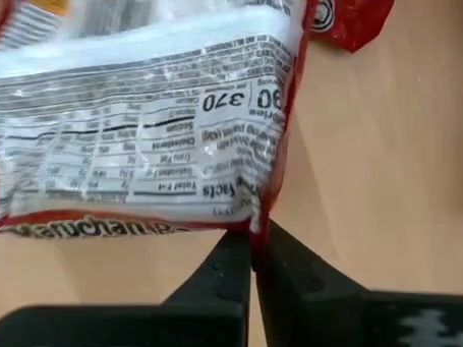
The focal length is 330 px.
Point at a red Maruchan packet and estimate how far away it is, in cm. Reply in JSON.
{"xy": [349, 19], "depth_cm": 14.8}
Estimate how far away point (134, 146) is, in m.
0.130
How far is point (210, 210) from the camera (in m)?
0.111
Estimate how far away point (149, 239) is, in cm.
17.8
